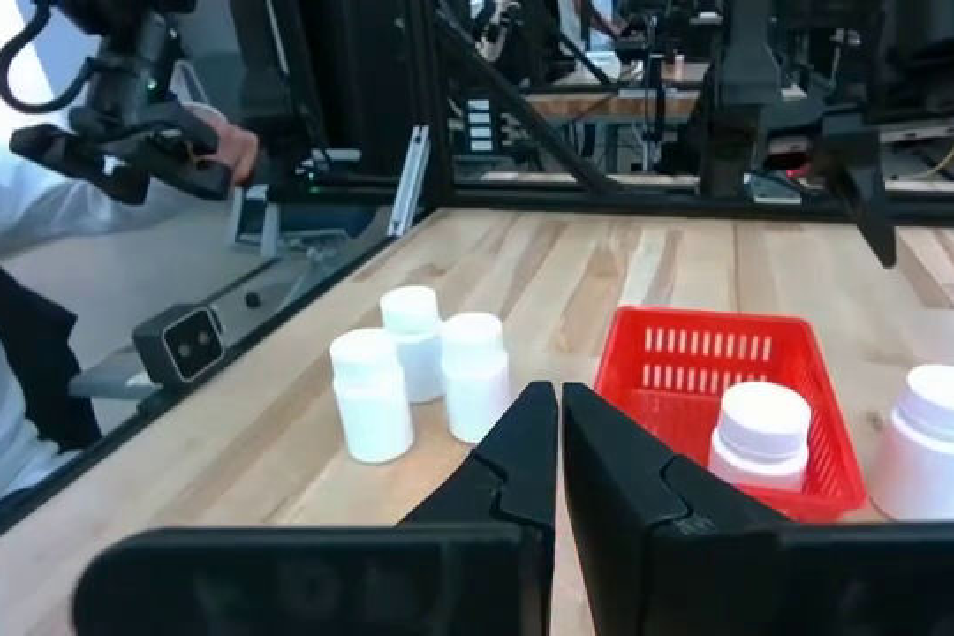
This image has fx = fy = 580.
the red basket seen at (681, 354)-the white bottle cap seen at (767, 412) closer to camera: white bottle cap
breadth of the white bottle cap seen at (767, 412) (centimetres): 3.8
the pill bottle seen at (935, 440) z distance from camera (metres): 0.250
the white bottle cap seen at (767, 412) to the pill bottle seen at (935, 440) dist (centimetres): 7.3
